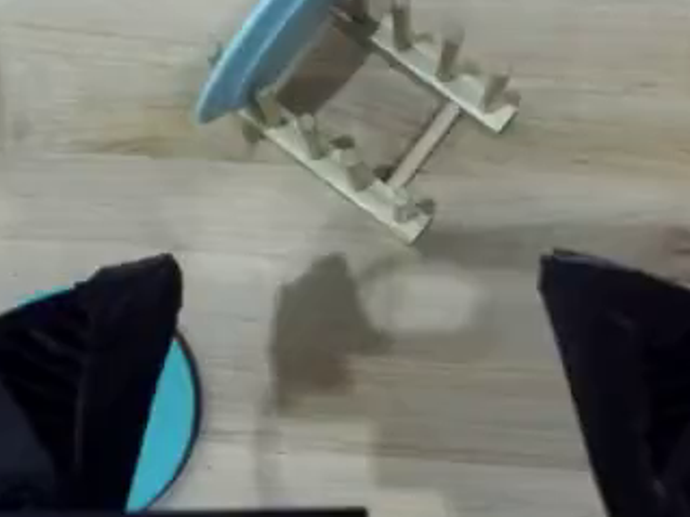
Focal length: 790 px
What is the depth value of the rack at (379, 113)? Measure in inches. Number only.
15

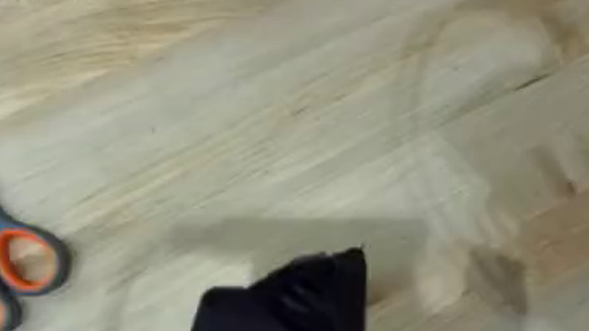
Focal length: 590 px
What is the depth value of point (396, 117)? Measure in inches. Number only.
17

